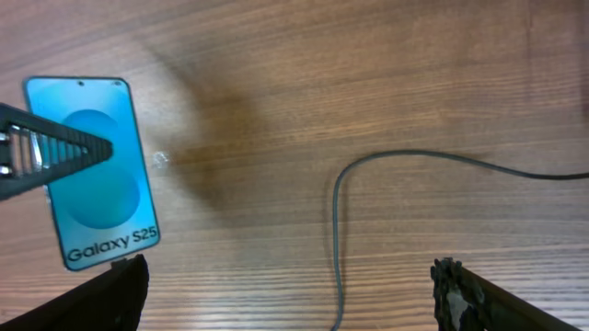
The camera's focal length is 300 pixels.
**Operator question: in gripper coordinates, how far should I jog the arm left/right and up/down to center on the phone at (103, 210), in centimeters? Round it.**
15 cm to the left; 6 cm down

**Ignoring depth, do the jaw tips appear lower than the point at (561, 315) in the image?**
no

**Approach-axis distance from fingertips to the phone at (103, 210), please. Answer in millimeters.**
124 mm

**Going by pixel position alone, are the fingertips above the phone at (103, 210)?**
no

